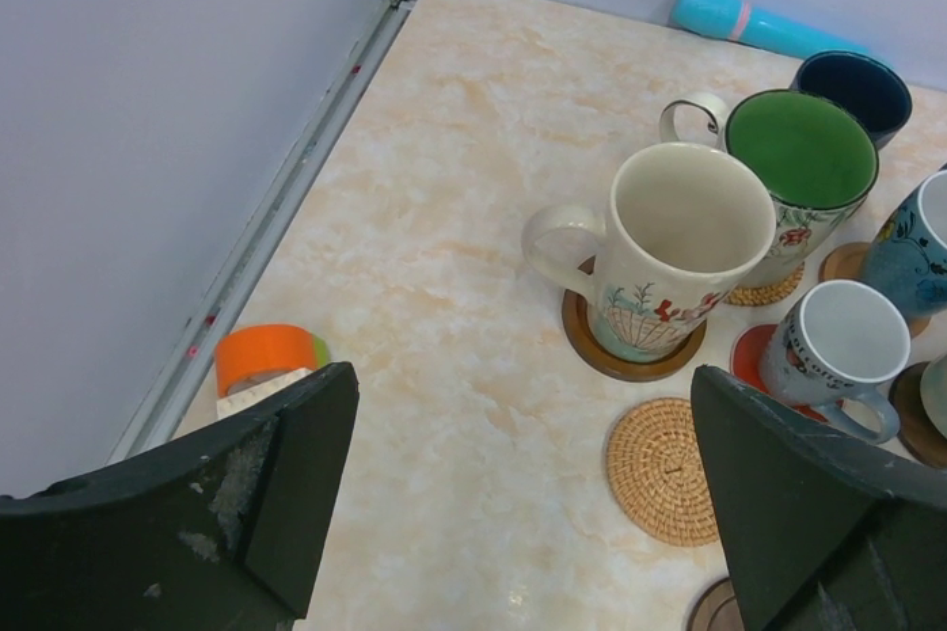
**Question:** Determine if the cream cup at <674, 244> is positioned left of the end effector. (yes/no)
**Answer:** no

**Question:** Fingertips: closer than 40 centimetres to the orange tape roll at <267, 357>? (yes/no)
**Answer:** yes

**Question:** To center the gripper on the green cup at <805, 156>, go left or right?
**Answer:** Pretty sure it's right.

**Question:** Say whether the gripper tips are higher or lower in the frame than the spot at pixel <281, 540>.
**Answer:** In the frame, the gripper tips appear higher than the spot at pixel <281, 540>.

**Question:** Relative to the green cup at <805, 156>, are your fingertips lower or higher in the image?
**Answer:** In the image, the fingertips appear lower than the green cup at <805, 156>.

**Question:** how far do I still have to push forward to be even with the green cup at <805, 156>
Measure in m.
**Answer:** The green cup at <805, 156>: 0.27 metres.

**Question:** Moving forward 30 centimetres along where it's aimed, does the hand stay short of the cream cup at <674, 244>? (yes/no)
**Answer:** no

